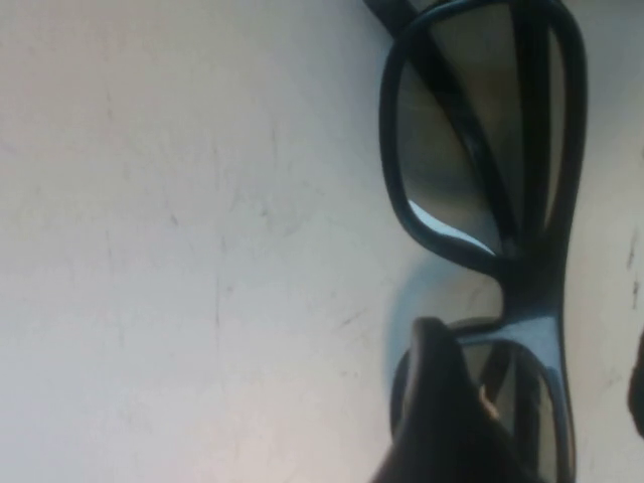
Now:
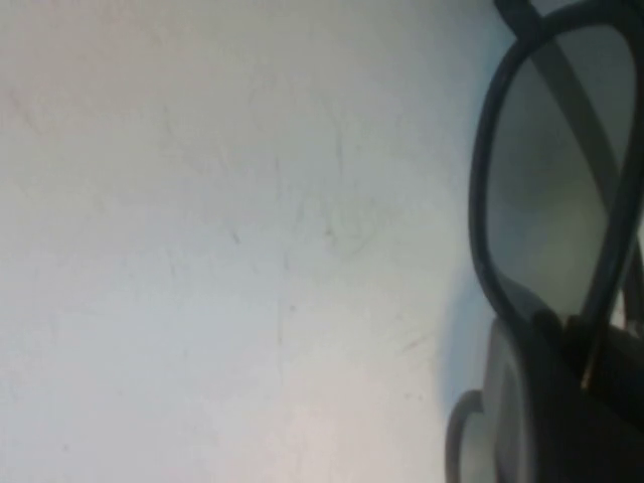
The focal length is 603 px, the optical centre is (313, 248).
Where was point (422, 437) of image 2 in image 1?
[358, 414]
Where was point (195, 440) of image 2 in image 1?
[134, 431]
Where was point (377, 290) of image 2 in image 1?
[312, 269]
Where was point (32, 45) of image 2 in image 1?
out of view
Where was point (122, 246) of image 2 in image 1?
[58, 231]
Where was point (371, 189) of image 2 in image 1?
[304, 171]
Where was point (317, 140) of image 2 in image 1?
[251, 123]
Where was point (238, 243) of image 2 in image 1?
[176, 225]
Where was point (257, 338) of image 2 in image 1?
[196, 322]
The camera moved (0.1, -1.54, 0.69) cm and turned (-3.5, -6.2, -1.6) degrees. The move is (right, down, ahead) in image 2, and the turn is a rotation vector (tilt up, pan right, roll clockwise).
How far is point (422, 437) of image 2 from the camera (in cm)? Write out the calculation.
Same point in image 1: (358, 414)
Lens distortion: small
With the camera's turn undone = (358, 414) rotated by (3.5, 6.2, 1.6) degrees = (419, 379)
Parallax in y = 379 − 437 = -58 px
Pixels from centre = 379 − 248 = 131 px
Depth = (focal length × move down − pixels from centre × move ahead) ÷ parallax = (603 × (-1.54) − 131 × 0.69) ÷ (-58) = (-928.62 − 90.39) ÷ (-58) = -1019.01 ÷ (-58) = 17.6 cm
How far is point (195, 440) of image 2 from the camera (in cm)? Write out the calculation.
Same point in image 1: (134, 431)
Lens distortion: small
With the camera's turn undone = (134, 431) rotated by (3.5, 6.2, 1.6) degrees = (201, 383)
Parallax in y = 383 − 440 = -57 px
Pixels from centre = 383 − 248 = 135 px
Depth = (focal length × move down − pixels from centre × move ahead) ÷ parallax = (603 × (-1.54) − 135 × 0.69) ÷ (-57) = (-928.62 − 93.15) ÷ (-57) = -1021.77 ÷ (-57) = 17.9 cm
